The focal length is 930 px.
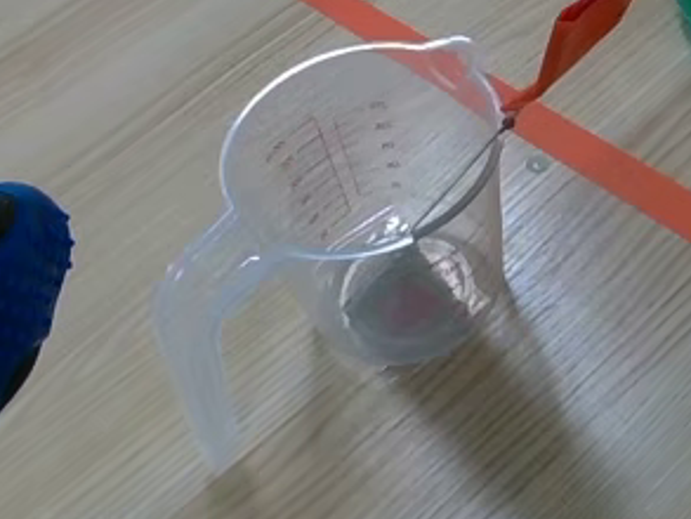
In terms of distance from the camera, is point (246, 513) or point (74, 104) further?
point (74, 104)

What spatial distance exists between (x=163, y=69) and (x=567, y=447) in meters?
0.288

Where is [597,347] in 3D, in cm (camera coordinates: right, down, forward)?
(8.6, 3.0, 32.1)

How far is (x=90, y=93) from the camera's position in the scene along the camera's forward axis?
1.574ft

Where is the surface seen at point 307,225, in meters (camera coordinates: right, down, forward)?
(-0.015, -0.014, 0.359)

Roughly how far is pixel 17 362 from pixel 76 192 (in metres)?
0.348

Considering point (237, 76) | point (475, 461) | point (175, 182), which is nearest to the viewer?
point (475, 461)

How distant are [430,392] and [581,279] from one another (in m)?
0.070

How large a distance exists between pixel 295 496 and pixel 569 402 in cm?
9.7

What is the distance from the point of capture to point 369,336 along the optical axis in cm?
31.6

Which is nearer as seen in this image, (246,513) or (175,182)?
(246,513)

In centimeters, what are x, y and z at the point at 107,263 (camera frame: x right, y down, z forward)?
(-10.4, 0.1, 40.3)

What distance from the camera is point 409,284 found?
284 millimetres

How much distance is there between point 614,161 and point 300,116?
0.130m

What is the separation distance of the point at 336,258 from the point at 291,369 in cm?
9.6

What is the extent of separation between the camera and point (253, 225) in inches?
11.47

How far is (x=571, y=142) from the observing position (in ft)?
1.241

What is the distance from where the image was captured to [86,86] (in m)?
0.485

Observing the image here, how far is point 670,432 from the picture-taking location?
298 millimetres

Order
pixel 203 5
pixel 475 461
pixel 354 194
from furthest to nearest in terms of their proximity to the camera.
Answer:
1. pixel 203 5
2. pixel 354 194
3. pixel 475 461

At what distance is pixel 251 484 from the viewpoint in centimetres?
32.4

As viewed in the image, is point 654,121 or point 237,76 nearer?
point 654,121

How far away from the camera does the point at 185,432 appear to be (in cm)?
34.3
